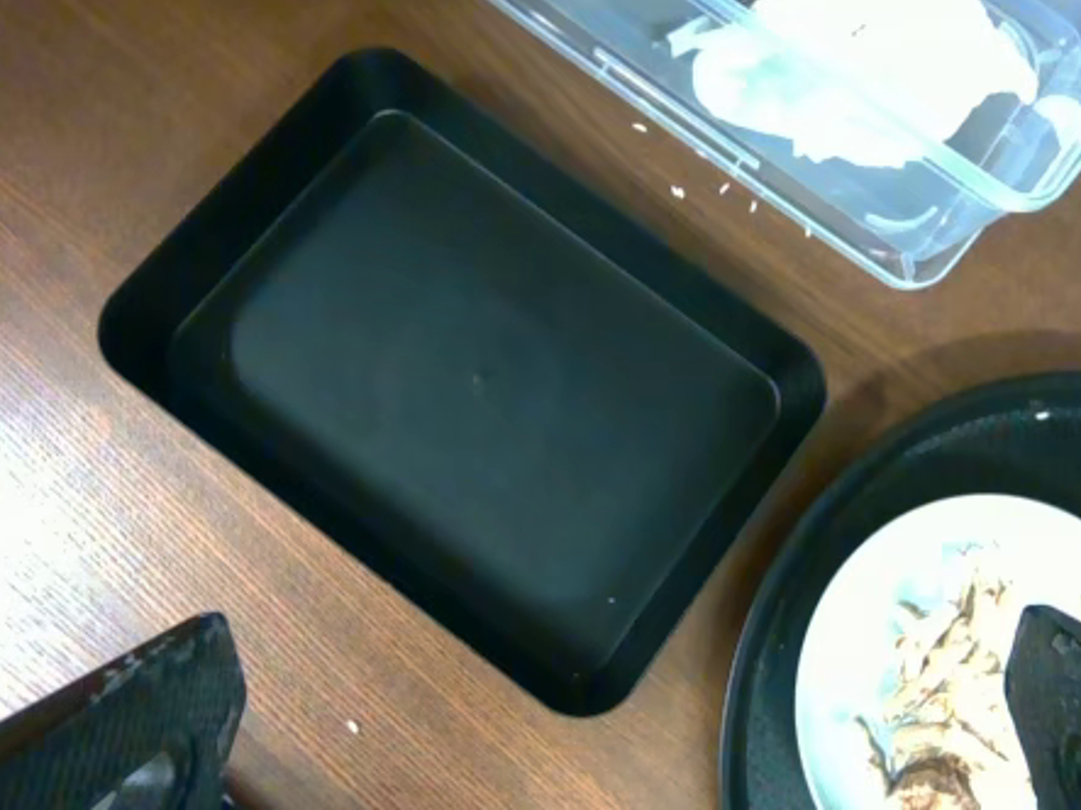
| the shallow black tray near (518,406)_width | 20 centimeters |
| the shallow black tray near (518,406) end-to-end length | 28 centimeters |
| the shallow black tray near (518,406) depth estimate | 37 centimeters |
